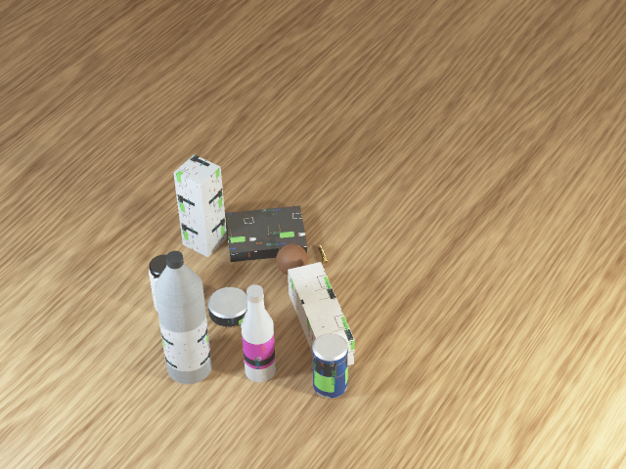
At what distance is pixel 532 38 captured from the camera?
3043mm

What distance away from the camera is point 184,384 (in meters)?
2.258

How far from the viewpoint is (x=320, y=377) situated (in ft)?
7.182

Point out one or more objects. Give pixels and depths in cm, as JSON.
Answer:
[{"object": "can", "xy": [330, 365], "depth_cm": 215.5}, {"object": "bottle", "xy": [257, 338], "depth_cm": 216.6}]

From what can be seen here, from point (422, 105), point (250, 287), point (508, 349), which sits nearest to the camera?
point (250, 287)

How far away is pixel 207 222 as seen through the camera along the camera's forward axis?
2.434m

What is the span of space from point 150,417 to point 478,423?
61.8cm

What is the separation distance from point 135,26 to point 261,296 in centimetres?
124.7

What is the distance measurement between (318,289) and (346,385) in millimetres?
209

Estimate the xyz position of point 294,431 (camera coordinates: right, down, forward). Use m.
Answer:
(-0.034, 0.368, 2.177)

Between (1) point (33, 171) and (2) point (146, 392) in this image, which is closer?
(2) point (146, 392)

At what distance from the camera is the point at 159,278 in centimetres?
210.6

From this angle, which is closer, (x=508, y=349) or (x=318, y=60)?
(x=508, y=349)

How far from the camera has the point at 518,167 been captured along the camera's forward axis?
2689mm

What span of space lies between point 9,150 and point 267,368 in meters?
0.930

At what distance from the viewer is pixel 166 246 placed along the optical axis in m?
2.522

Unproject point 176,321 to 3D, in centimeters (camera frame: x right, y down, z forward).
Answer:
(-24.9, 16.0, 212.7)

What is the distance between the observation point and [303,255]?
242.3 centimetres
